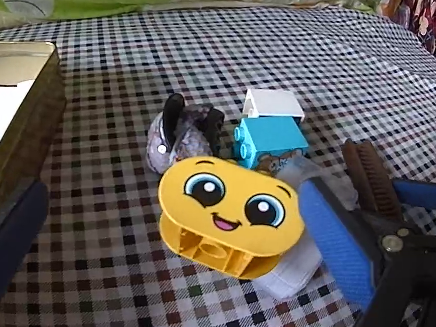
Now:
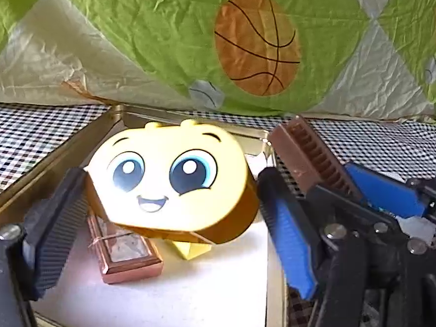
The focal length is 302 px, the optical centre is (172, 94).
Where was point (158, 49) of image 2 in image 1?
out of view
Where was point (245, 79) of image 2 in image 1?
out of view
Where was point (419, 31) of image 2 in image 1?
out of view
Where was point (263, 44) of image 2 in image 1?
out of view
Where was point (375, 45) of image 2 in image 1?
out of view
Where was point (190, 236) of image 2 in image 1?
moved
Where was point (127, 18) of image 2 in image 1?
out of view
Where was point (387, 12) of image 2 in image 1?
out of view
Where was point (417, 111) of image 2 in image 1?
out of view
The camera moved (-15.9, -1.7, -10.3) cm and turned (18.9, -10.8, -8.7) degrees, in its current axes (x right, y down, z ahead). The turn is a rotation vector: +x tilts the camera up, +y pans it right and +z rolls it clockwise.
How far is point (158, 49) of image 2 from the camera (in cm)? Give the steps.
Same point in image 1: out of view, so can't triangulate
Estimated depth ≈ 44.0 cm
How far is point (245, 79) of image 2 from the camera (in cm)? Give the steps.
Same point in image 1: out of view, so can't triangulate
Estimated depth ≈ 46.1 cm
